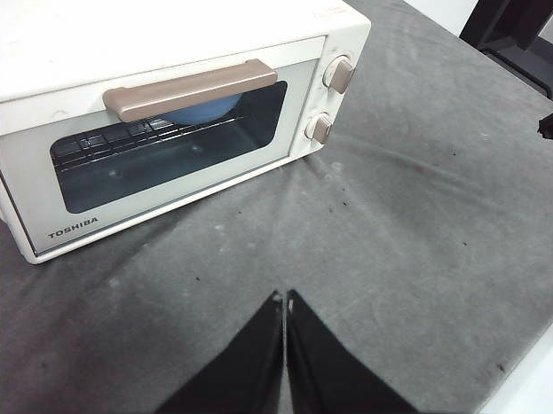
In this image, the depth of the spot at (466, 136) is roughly 69.7 cm.
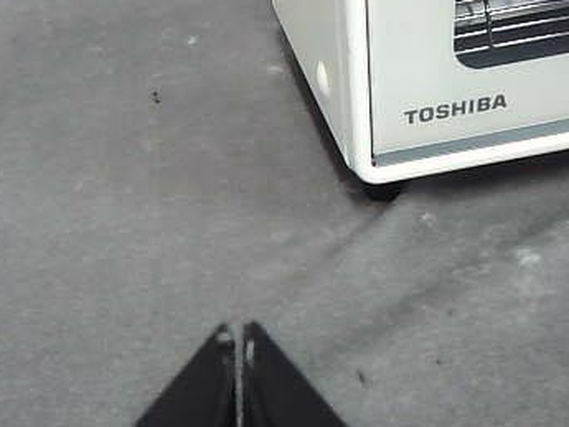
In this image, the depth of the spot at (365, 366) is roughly 27.2 cm.
